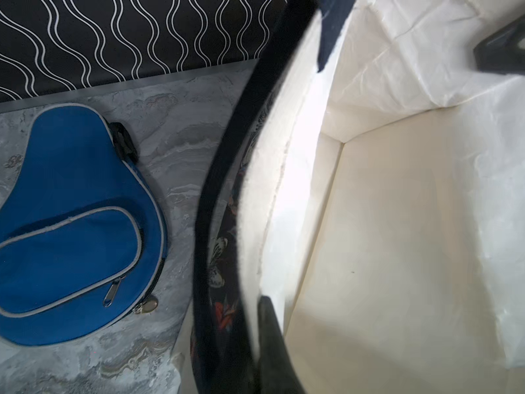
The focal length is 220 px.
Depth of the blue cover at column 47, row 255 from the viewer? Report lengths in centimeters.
The blue cover at column 47, row 255 sits about 23.9cm away.
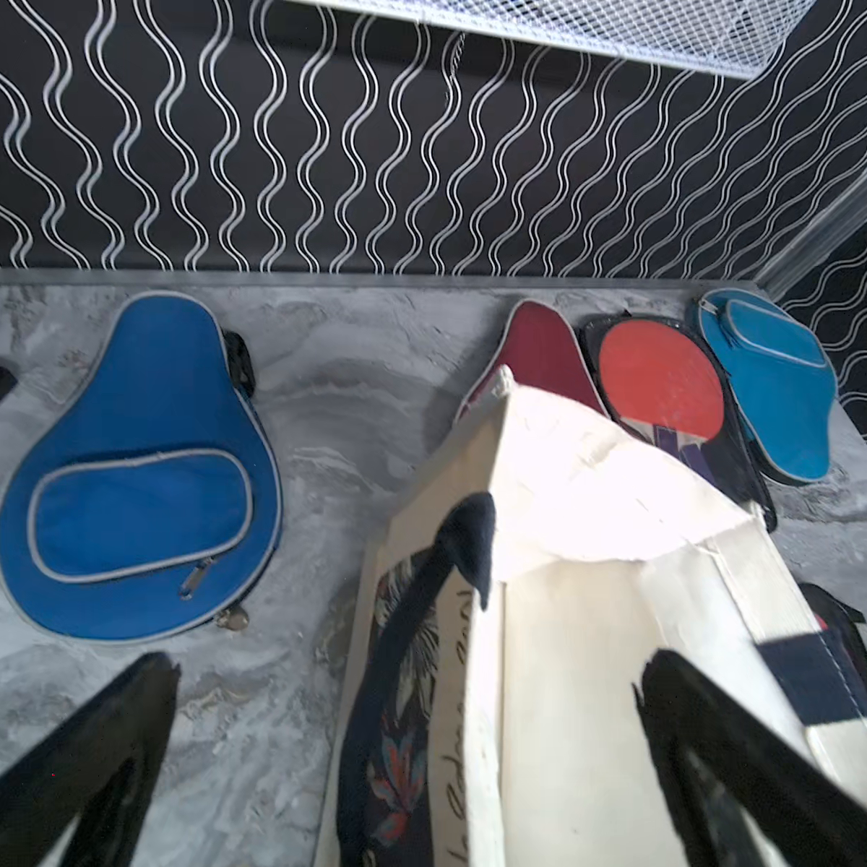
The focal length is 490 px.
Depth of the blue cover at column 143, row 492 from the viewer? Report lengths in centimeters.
The blue cover at column 143, row 492 sits about 36.0cm away.
